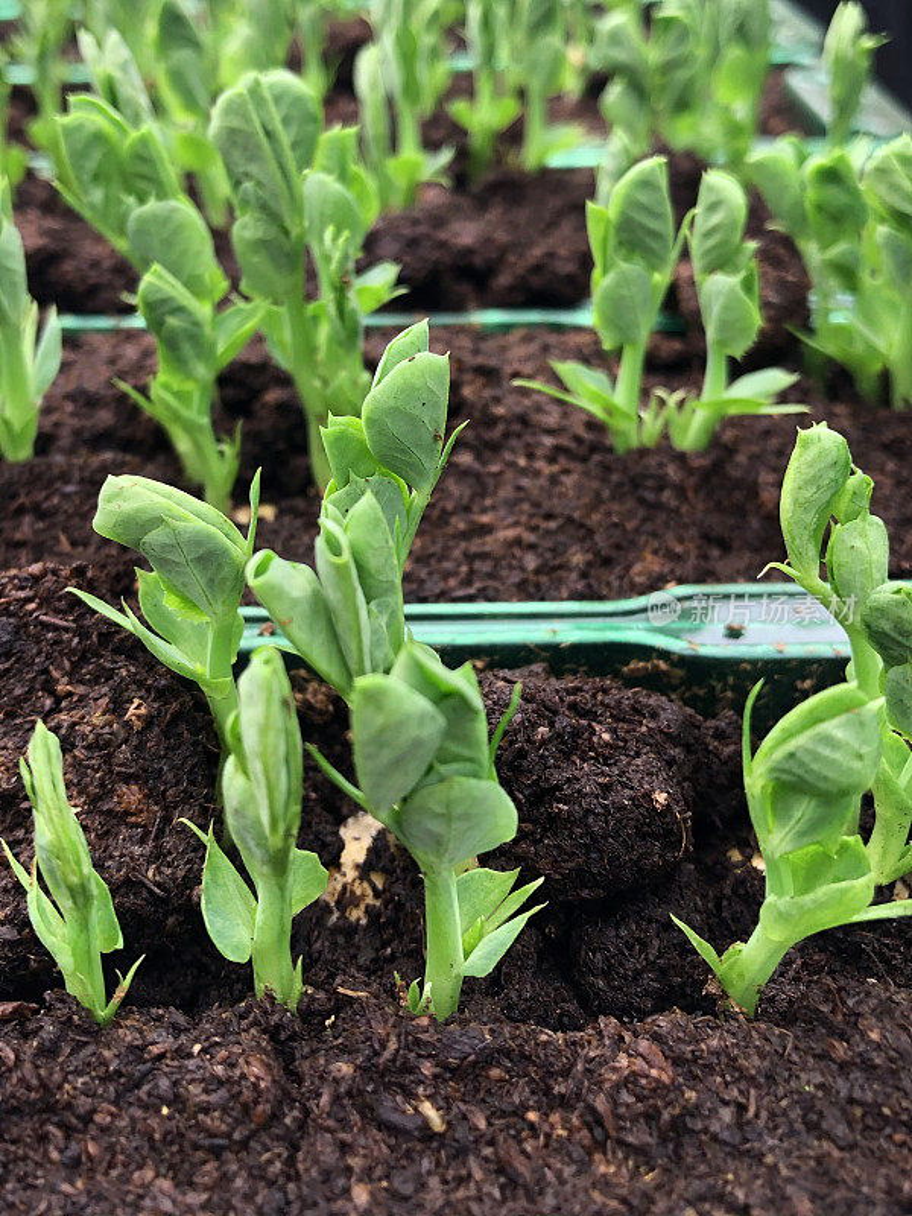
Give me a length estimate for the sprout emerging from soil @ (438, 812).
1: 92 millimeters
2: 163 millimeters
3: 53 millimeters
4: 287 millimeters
3
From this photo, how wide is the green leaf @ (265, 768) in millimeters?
11 millimeters.
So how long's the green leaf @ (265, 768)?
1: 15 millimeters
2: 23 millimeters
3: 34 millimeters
3
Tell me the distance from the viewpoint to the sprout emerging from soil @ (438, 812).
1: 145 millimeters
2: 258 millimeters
2
